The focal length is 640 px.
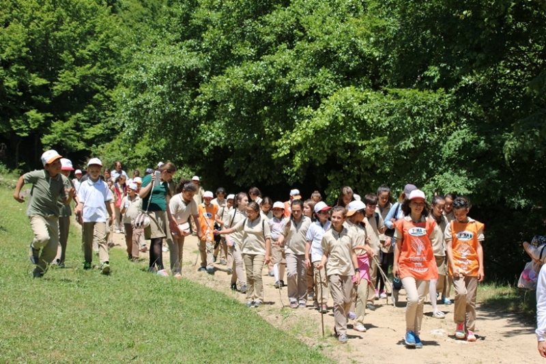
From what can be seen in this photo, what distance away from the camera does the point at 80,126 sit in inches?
1619

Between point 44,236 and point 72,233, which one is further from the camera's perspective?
point 72,233

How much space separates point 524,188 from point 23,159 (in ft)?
123

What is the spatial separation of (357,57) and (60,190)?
1115 cm

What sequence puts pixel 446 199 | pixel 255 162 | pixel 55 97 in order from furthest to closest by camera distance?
pixel 55 97 > pixel 255 162 > pixel 446 199

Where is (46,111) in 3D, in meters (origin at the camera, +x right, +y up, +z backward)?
(-14.50, 4.50, -41.12)

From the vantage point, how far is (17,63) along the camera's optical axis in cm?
3938

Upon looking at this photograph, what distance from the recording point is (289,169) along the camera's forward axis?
20828mm

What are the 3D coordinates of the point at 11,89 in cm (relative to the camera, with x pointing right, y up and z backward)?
(-1547, 550, -3803)

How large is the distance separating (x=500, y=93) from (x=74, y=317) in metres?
9.66

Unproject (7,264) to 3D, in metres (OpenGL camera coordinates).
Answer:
(-4.17, -1.30, -10.10)

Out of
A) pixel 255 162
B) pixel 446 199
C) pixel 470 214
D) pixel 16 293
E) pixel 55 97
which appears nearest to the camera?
pixel 16 293

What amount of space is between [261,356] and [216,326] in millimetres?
1174

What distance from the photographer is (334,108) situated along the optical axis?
1712cm

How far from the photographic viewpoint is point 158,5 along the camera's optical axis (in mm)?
47000

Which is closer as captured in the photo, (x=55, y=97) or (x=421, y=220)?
(x=421, y=220)

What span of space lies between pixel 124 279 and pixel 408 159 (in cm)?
749

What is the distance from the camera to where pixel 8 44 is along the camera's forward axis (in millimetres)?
38531

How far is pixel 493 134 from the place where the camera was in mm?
12367

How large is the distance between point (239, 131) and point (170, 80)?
13.6ft

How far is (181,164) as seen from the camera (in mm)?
28312

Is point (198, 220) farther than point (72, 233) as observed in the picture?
No

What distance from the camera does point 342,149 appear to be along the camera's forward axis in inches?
731
